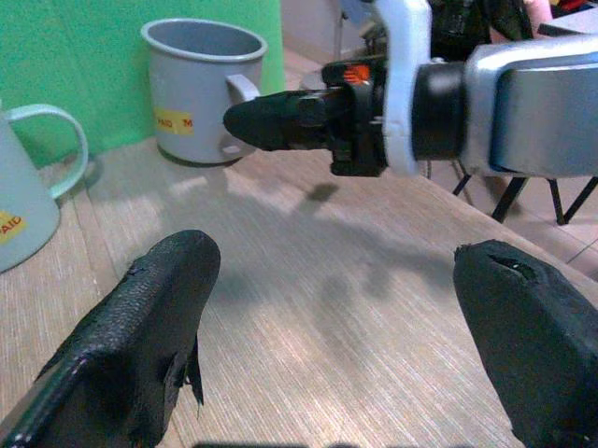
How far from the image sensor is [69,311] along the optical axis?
0.205 m

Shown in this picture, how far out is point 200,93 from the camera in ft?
0.815

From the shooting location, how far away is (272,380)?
0.176 metres

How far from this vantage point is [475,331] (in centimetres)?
8.9

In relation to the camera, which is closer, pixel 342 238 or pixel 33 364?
pixel 33 364

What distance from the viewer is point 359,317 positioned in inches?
7.86

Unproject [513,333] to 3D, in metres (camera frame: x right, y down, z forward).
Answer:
(0.041, 0.021, 0.074)

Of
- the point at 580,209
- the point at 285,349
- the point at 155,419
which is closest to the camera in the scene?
the point at 155,419

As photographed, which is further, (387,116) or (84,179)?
(84,179)

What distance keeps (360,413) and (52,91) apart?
0.938ft

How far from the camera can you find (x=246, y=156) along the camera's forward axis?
11.98 inches

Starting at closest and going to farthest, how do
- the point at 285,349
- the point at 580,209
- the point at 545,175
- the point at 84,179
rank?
the point at 545,175, the point at 285,349, the point at 84,179, the point at 580,209

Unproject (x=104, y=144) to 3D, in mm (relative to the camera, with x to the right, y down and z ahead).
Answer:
(-162, -66, 307)

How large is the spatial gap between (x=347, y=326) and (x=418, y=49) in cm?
13.4

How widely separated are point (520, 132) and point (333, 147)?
0.272 feet

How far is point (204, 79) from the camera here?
0.243 metres

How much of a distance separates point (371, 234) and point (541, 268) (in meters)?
0.166

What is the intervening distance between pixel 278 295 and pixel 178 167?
146mm

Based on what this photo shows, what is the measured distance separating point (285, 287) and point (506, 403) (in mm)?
147

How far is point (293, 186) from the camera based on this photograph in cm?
28.0

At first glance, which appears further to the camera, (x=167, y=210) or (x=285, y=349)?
(x=167, y=210)

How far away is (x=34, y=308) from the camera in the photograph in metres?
0.206

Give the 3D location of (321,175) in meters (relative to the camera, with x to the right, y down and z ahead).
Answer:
(0.014, -0.038, 0.288)
